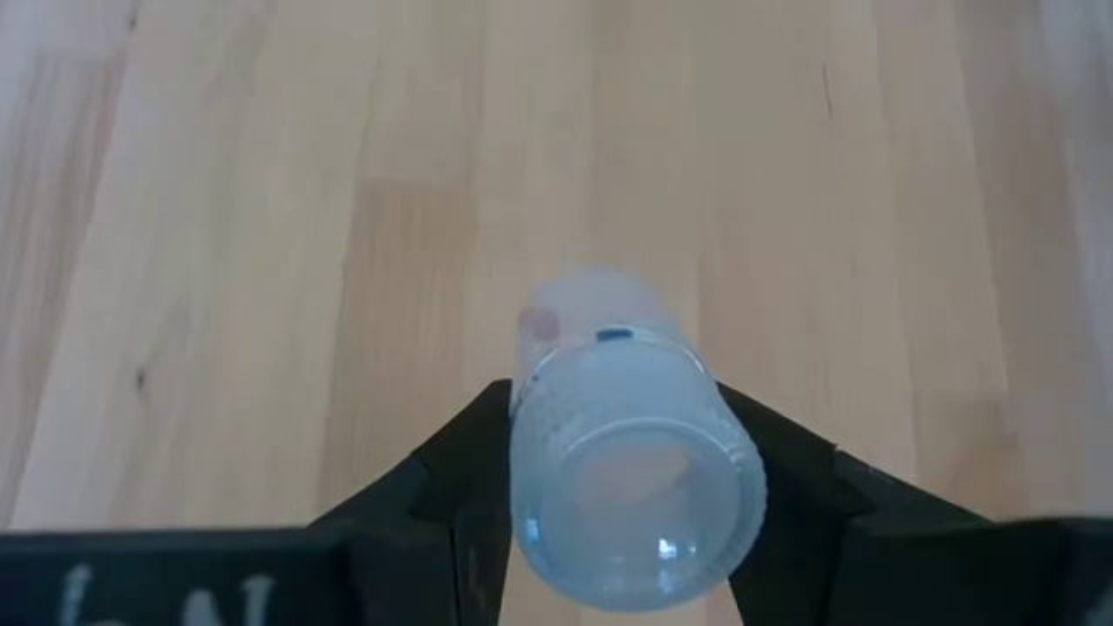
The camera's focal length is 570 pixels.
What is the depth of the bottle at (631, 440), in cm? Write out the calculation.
Real size ≈ 3.2 cm
Edge pixels: (512, 440), (750, 440)
Apparent size = 750 - 512 = 238 px
Distance = focal length × real size / apparent size = 570 × 3.2 / 238 = 7.7 cm
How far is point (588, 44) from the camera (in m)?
0.255
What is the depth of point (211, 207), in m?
0.218
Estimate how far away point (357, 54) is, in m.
0.240
